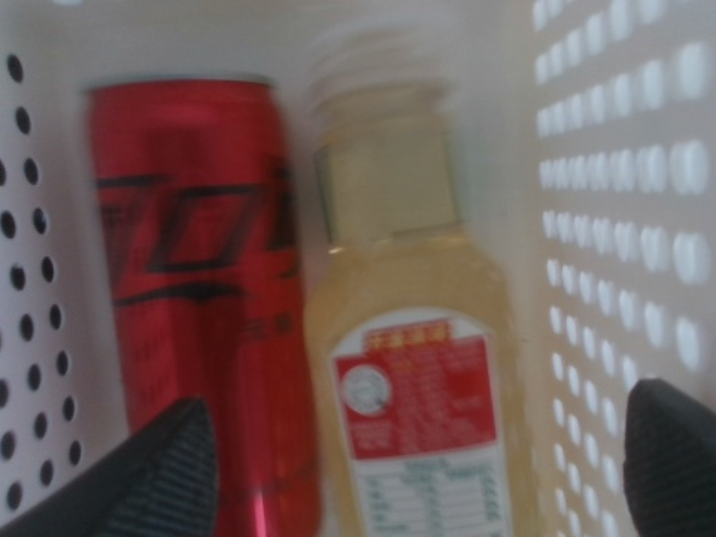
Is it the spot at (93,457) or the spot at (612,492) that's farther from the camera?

The spot at (93,457) is more distant.

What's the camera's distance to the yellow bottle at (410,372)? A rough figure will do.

The camera is 17 cm from the yellow bottle at (410,372).

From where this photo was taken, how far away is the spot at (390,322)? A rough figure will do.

17 cm from the camera.

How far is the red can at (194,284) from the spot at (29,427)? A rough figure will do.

Looks like 7 cm.

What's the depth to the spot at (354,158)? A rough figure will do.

It's roughly 19 cm from the lens.

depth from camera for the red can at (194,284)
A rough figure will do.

That's 18 cm.

